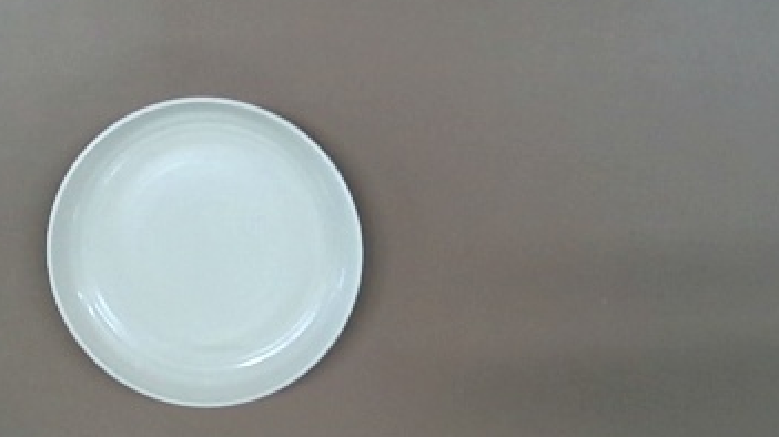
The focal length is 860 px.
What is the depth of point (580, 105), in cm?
54.2
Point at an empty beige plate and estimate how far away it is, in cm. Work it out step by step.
Location: (205, 251)
Edge pixels: (45, 252), (362, 252)
Size in the image = 362 - 45 = 317 px
True size ≈ 20.1 cm
Distance = focal length · true size / size in the image = 860 · 20.1 / 317 = 54.5 cm
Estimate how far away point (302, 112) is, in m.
0.548
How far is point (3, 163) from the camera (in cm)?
56.0
